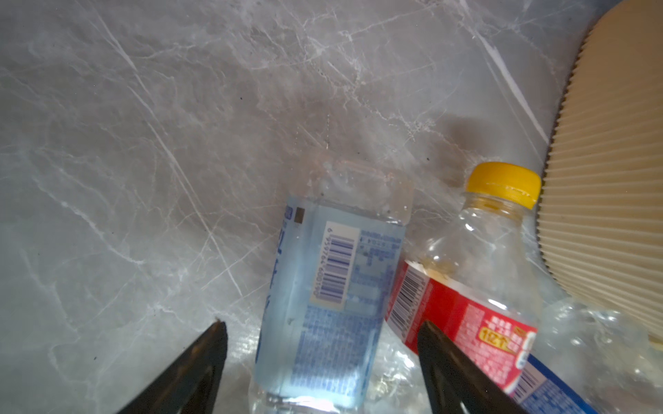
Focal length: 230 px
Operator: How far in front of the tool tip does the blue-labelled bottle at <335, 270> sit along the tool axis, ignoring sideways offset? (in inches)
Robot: 0.5 inches
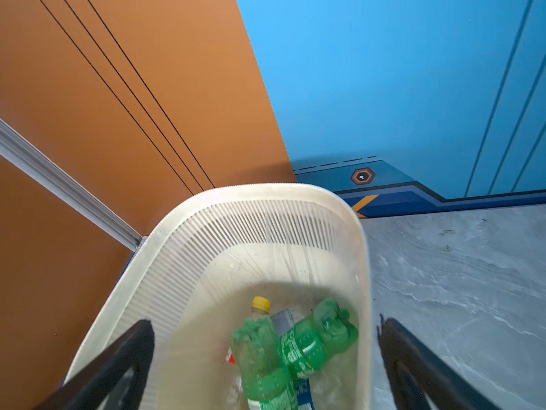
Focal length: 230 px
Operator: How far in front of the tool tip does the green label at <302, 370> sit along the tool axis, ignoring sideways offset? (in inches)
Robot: 4.5 inches
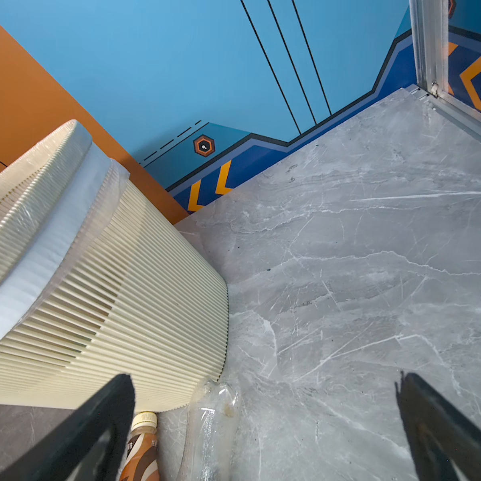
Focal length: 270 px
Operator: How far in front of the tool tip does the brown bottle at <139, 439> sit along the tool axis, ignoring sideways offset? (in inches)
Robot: 5.5 inches
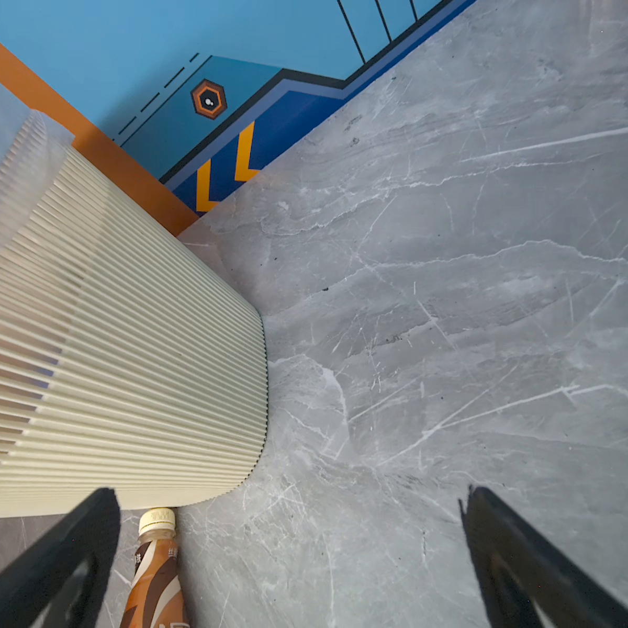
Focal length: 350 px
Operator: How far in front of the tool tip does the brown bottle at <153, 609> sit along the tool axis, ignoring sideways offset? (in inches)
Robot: 3.3 inches
